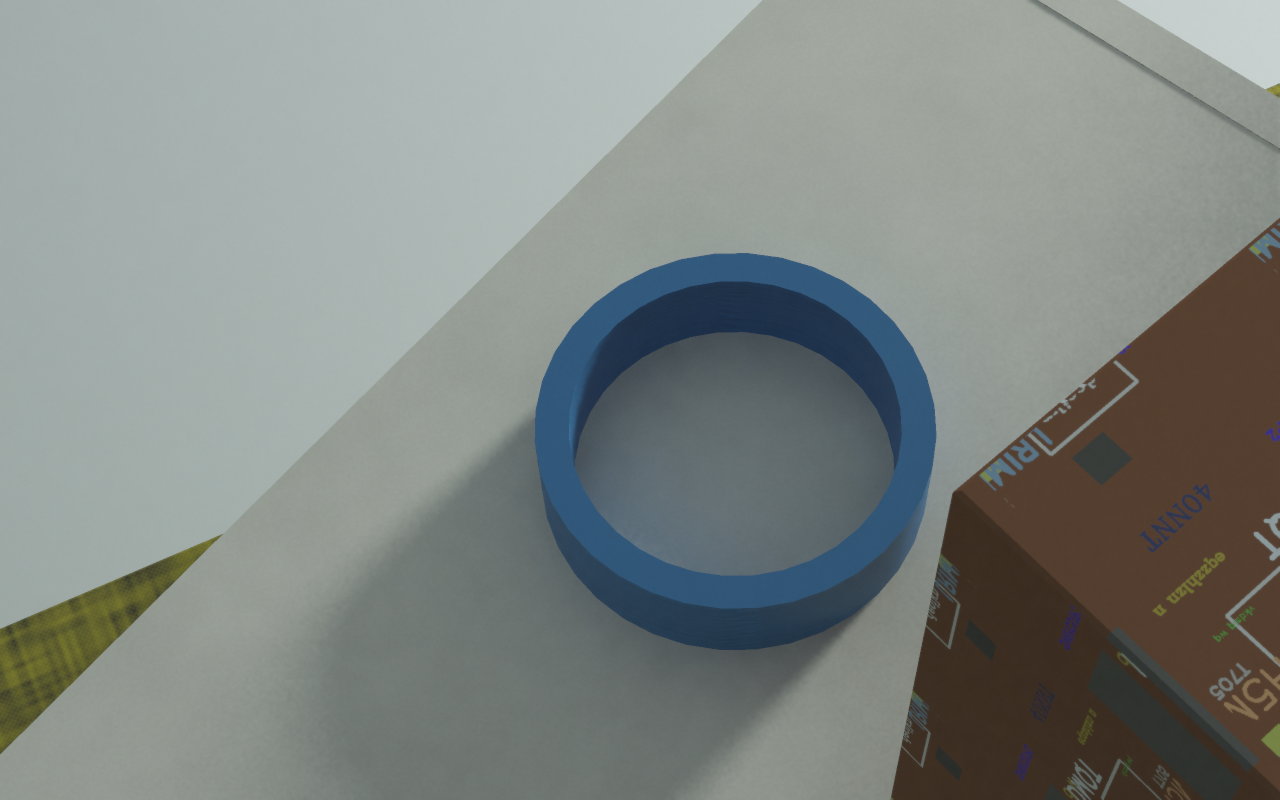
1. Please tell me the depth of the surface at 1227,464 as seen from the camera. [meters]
0.319 meters
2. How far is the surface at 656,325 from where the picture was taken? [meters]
0.556 meters
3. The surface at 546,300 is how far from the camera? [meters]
0.574 meters
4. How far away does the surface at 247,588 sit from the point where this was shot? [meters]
0.539 meters
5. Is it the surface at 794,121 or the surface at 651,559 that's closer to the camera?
the surface at 651,559
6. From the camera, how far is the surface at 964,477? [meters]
0.547 meters
